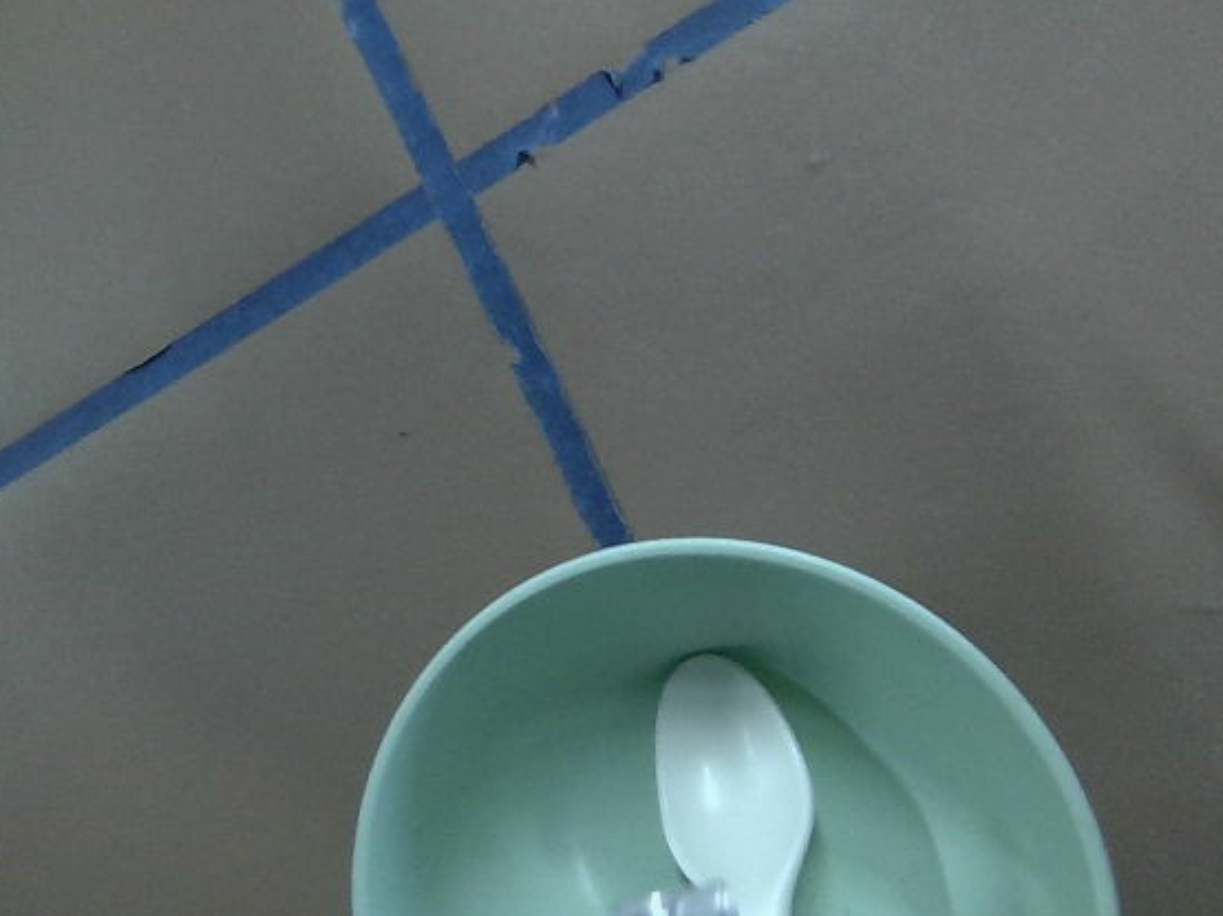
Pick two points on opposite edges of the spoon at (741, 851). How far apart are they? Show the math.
Real size ~ 2.8 cm
Edges: (672, 851), (804, 851)
Apparent size = 804 - 672 = 132 px
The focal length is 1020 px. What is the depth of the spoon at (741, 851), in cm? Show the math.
Depth = focal length * real size / apparent size = 1020 * 2.8 / 132 = 21.6 cm
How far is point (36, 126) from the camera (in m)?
0.286
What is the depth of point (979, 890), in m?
0.199
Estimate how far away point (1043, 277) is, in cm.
21.6
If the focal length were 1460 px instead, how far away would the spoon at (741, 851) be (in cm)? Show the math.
Depth = focal length * real size / apparent size = 1460 * 2.8 / 132 = 31.0 cm
